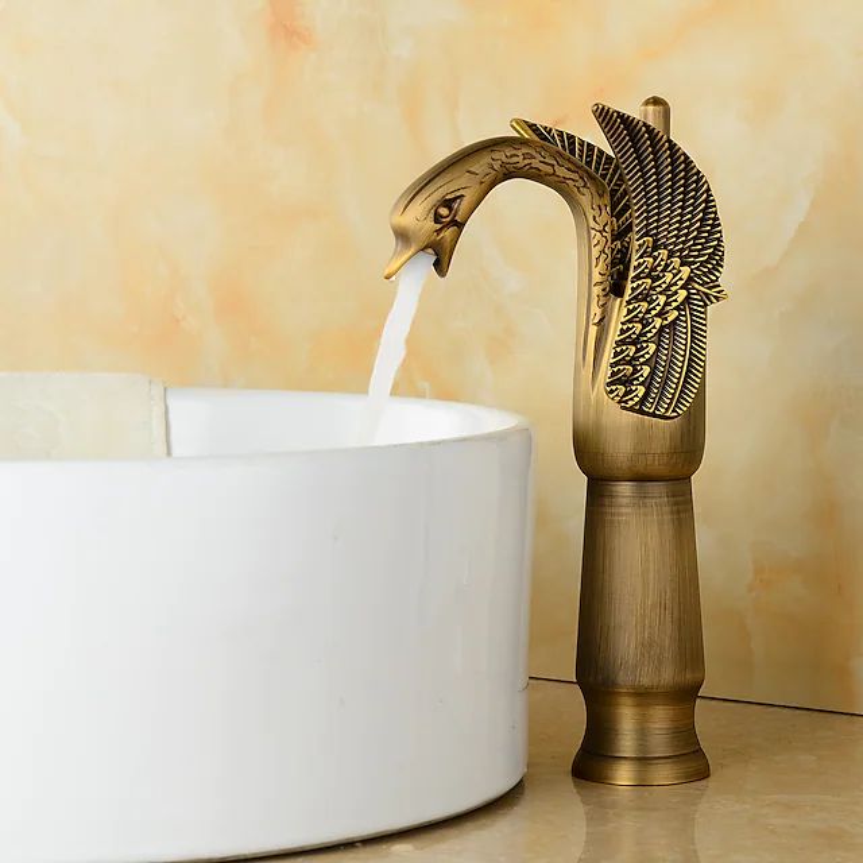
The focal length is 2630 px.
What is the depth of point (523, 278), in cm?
146.8
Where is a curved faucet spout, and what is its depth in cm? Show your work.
Pixel: (471, 185)
Opposite edges: (411, 185), (608, 247)
Apparent span = sqrt((608 - 411)^2 + (247 - 185)^2) = 207 px
Physical span: about 9.2 cm
Depth = focal length * physical span / apparent span = 2630 * 9.2 / 207 = 116.9 cm
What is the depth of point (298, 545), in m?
1.074
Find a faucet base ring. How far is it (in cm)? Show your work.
Pixel: (641, 769)
Opposite edges: (572, 767), (709, 769)
Apparent span = sqrt((709 - 572)^2 + (769 - 767)^2) = 137 px
Physical span: about 6.3 cm
Depth = focal length * physical span / apparent span = 2630 * 6.3 / 137 = 120.9 cm
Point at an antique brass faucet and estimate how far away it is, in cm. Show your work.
Pixel: (618, 410)
Opposite edges: (596, 108), (666, 782)
Apparent span = sqrt((666 - 596)^2 + (782 - 108)^2) = 678 px
Physical span: about 30.6 cm
Depth = focal length * physical span / apparent span = 2630 * 30.6 / 678 = 118.7 cm
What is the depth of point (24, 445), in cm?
136.7
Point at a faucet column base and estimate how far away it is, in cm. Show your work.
Pixel: (639, 635)
Opposite edges: (639, 482), (639, 784)
Apparent span = 784 - 482 = 302 px
Physical span: about 13.7 cm
Depth = focal length * physical span / apparent span = 2630 * 13.7 / 302 = 119.3 cm
